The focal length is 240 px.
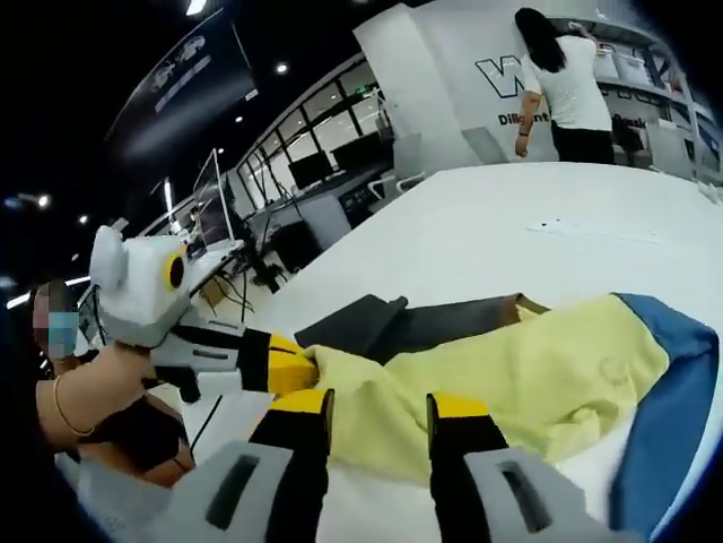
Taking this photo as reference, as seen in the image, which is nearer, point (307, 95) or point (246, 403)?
point (246, 403)

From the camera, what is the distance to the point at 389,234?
473mm

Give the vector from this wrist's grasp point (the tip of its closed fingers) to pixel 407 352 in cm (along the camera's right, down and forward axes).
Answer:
(2.1, 1.4, 10.1)

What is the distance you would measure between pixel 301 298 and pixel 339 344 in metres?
0.190

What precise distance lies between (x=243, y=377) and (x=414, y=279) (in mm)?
245

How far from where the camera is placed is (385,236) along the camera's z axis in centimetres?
46.9

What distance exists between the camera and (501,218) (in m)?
0.358

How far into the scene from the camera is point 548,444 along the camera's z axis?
0.332 feet

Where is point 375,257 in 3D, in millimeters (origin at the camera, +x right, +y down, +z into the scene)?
(1, -45, 420)

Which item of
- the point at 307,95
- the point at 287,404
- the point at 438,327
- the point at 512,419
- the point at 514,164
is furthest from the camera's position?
the point at 307,95

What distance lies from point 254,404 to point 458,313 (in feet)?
0.890

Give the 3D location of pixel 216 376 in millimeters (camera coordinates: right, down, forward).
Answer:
(-111, 65, 131)

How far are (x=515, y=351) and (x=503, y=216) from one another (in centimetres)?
27.3

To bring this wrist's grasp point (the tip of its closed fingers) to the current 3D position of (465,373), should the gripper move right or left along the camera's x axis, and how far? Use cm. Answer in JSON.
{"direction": "right", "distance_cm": 6.6}

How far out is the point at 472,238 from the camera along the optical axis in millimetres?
346

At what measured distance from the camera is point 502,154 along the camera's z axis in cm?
68.0

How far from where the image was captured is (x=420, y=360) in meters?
0.207

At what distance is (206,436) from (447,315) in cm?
37.0

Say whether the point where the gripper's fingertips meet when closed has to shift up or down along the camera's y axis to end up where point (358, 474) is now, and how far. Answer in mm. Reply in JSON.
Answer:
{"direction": "down", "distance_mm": 99}

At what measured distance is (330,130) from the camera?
372.7 centimetres

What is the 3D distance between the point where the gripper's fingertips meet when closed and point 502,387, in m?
0.099

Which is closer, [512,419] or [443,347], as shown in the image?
[512,419]

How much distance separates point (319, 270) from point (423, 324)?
0.937 feet

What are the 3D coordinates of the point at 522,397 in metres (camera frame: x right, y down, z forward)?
(0.113, 0.088, 0.141)

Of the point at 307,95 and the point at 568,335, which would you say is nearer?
the point at 568,335

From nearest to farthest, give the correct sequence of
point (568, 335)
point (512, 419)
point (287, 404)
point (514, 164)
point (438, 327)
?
point (287, 404)
point (512, 419)
point (568, 335)
point (438, 327)
point (514, 164)

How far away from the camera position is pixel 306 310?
0.374 m
